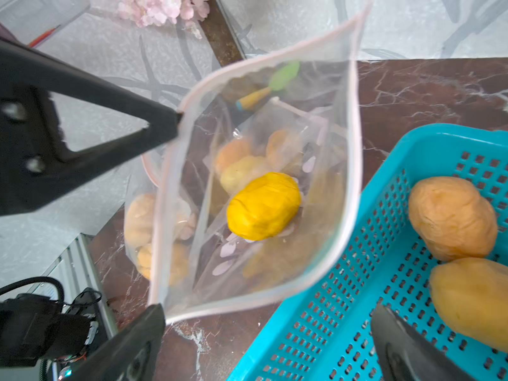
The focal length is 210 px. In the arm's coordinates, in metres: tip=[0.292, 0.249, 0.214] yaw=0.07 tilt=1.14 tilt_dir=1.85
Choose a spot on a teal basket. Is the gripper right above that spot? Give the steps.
Teal basket: at (314, 342)
Going straight down, the gripper lands at: (339, 343)
Offset right in the picture ≈ -0.019 m
Offset up in the picture ≈ -0.001 m
Picture right, in the arm's axes = (cos(yaw), sin(yaw)) = (cos(0.07), sin(0.07)) = (0.998, 0.070)
Picture up, in the arm's axes = (-sin(yaw), cos(yaw)) = (-0.070, 0.998)
Move = offset right * picture right + offset up * picture up = -0.019 * (0.998, 0.070) + (-0.001) * (-0.070, 0.998) = (-0.019, -0.002) m
Target = tip + move = (0.292, 0.249) + (-0.019, -0.002) = (0.273, 0.247) m
Length of the move = sqrt((-0.019)^2 + (-0.002)^2) = 0.019 m
Lined up (within 0.02 m)? 0.019 < 0.02, so yes
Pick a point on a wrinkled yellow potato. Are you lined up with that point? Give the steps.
Wrinkled yellow potato: at (498, 304)
Going straight down, the gripper lands at: (339, 343)
Offset right in the picture ≈ 0.135 m
Offset up in the picture ≈ 0.020 m
Picture right, in the arm's axes = (cos(yaw), sin(yaw)) = (cos(0.07), sin(0.07)) = (0.998, 0.070)
Picture up, in the arm's axes = (-sin(yaw), cos(yaw)) = (-0.070, 0.998)
Move = offset right * picture right + offset up * picture up = 0.135 * (0.998, 0.070) + 0.020 * (-0.070, 0.998) = (0.133, 0.029) m
Target = tip + move = (0.292, 0.249) + (0.133, 0.029) = (0.425, 0.278) m
Length of the move = sqrt(0.133^2 + 0.029^2) = 0.136 m
Lined up (within 0.02 m)? 0.136 >= 0.02, so no
